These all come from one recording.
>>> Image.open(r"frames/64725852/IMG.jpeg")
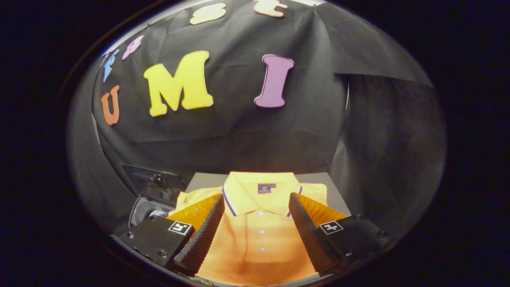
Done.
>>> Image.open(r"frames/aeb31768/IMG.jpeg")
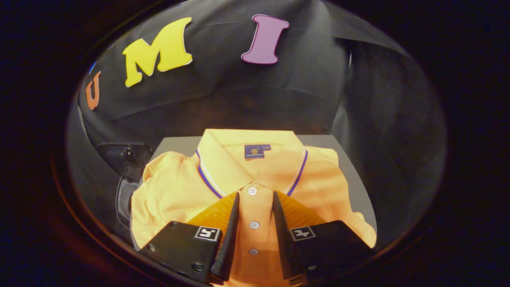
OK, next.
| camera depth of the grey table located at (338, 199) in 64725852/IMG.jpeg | 21 cm |
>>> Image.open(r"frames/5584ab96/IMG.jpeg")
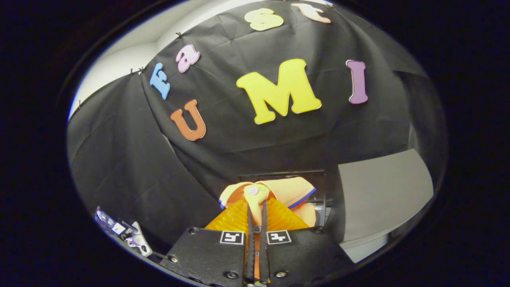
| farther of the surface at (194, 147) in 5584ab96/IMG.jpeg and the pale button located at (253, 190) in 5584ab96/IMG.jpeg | the surface at (194, 147) in 5584ab96/IMG.jpeg |
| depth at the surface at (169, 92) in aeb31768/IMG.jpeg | 40 cm |
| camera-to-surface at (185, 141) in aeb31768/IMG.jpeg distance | 24 cm |
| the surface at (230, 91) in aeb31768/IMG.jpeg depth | 48 cm |
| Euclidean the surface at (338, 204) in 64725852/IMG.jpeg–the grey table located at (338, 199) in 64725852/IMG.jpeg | 2 cm |
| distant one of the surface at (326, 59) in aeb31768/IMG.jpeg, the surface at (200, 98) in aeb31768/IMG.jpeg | the surface at (200, 98) in aeb31768/IMG.jpeg |
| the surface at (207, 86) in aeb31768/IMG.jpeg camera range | 44 cm |
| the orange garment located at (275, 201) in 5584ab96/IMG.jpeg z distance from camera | 12 cm |
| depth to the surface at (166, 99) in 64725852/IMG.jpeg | 45 cm |
